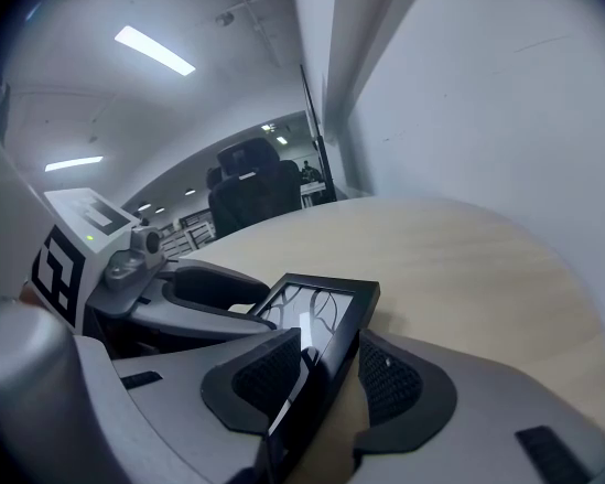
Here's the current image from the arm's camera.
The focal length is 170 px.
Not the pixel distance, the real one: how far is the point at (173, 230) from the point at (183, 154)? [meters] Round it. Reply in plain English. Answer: The real-world distance between the point at (173, 230) and the point at (183, 154) is approximately 1.7 m.
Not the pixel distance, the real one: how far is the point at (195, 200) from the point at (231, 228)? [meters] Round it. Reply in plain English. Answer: A straight line from the point at (195, 200) to the point at (231, 228) would be 3.4 m long.
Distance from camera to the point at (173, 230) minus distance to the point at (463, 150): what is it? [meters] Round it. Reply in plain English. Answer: The offset in depth of the point at (173, 230) relative to the point at (463, 150) is 3.2 m.
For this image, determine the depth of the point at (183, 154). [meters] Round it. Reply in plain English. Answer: The distance from the camera to the point at (183, 154) is 3.0 m.
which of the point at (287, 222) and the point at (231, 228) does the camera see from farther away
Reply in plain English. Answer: Of the pair the point at (287, 222) and the point at (231, 228), the one farther out is the point at (231, 228).
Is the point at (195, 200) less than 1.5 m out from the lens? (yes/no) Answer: no
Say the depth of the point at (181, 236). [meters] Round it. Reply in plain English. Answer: The camera is separated from the point at (181, 236) by 3.5 m.
